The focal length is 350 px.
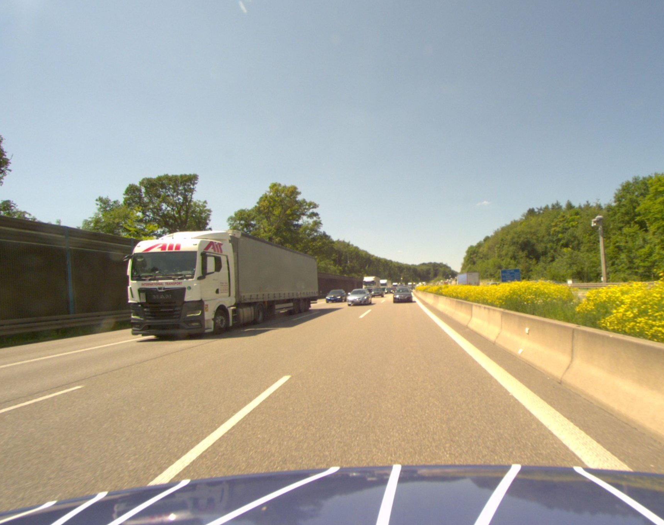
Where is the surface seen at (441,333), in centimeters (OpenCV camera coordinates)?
(374, 239, 1125)

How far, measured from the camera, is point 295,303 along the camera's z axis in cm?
2244

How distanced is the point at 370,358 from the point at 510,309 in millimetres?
3682

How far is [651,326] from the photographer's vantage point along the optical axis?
12.1 ft

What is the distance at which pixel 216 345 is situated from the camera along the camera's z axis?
457 inches

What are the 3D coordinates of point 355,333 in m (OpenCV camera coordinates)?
(0.96, 2.54, 12.45)

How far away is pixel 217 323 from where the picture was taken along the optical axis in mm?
13653

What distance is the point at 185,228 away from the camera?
74.8 metres

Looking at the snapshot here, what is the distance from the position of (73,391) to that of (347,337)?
6.69 m

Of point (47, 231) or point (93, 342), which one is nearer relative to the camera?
point (93, 342)

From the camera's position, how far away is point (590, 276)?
50.4 meters

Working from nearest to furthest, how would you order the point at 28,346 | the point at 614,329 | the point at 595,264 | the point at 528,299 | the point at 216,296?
the point at 614,329, the point at 528,299, the point at 216,296, the point at 28,346, the point at 595,264

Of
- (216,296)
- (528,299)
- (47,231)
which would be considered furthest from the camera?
(47,231)

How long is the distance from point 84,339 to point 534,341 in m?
16.8

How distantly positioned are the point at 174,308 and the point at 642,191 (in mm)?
68065

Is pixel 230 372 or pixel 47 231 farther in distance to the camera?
pixel 47 231

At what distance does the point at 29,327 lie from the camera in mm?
15478

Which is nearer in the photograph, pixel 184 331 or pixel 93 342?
pixel 184 331

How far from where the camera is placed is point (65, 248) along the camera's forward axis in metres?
19.2

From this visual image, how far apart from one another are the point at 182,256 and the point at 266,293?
5541 millimetres

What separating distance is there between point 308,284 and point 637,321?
22.5 metres

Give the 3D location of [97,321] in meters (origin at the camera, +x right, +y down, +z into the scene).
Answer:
(-10.34, 2.81, 18.31)

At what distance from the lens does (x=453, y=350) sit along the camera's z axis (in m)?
8.15
